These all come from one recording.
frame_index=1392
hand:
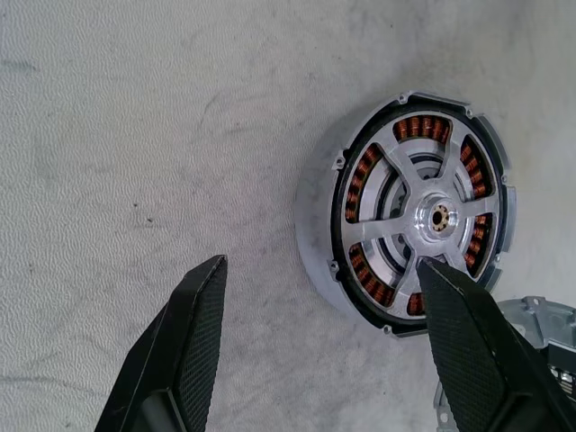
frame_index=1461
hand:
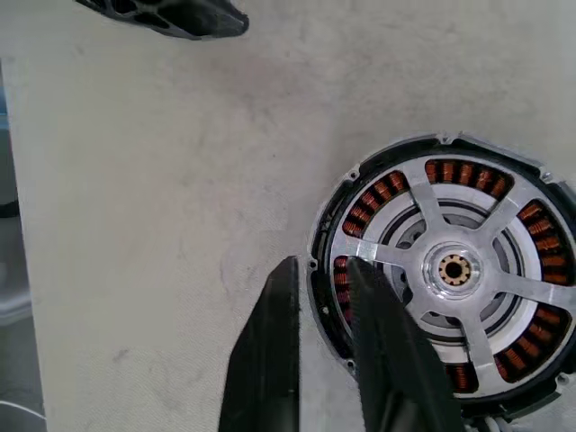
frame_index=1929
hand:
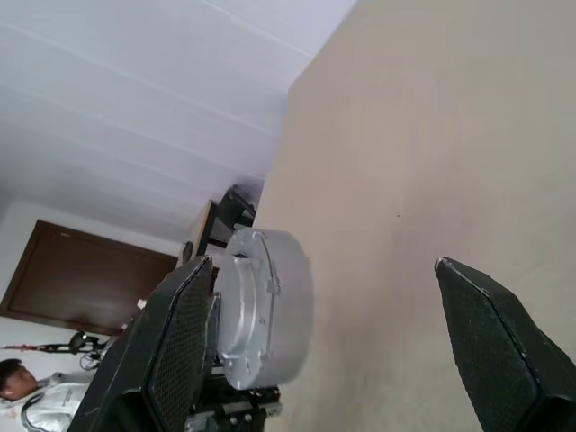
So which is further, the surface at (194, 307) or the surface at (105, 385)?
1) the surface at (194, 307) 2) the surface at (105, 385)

1

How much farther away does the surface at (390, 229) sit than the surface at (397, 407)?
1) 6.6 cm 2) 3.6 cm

1

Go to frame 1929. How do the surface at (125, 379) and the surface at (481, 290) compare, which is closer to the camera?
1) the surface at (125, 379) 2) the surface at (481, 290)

1

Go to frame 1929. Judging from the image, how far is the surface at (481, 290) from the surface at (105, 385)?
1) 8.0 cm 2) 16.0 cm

1

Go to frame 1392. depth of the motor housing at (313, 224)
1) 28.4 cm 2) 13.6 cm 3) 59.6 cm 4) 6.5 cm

2

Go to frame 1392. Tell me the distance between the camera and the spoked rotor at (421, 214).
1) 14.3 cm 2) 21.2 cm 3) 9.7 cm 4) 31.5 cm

1

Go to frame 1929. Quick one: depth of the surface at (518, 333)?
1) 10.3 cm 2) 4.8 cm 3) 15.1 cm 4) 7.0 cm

4

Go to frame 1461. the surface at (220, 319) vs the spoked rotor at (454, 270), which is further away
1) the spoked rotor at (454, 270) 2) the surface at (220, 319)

2

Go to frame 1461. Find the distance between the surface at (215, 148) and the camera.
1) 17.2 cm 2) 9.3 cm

1

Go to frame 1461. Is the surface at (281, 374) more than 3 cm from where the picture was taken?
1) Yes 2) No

1

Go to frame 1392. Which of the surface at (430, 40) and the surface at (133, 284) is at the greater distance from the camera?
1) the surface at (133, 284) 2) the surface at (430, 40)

2

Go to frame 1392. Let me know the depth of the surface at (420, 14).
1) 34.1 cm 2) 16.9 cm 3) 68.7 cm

2

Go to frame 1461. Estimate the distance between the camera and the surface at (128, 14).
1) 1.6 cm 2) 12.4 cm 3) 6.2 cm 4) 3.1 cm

2

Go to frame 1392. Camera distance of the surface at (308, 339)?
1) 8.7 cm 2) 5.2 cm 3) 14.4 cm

3

